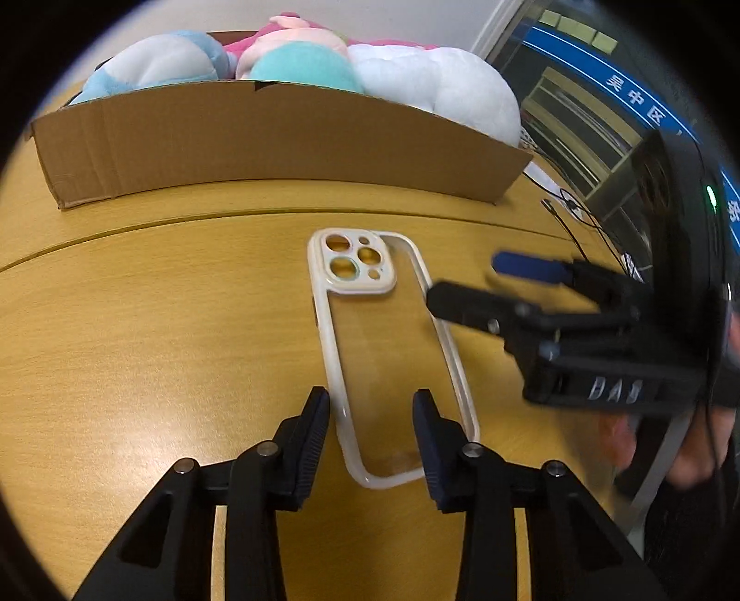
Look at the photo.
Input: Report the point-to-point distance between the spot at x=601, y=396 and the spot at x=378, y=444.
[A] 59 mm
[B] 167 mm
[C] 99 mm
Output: [C] 99 mm
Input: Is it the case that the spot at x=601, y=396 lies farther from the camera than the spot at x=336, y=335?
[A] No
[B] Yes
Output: [A] No
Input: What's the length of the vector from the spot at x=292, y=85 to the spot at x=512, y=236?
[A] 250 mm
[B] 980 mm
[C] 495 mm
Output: [A] 250 mm
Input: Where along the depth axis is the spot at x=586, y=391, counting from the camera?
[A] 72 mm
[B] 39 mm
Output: [A] 72 mm
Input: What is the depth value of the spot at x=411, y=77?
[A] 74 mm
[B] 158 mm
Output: [B] 158 mm
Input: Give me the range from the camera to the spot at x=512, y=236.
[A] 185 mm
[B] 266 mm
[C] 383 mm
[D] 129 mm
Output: [B] 266 mm
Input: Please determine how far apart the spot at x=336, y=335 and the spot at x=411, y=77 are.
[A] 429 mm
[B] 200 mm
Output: [B] 200 mm
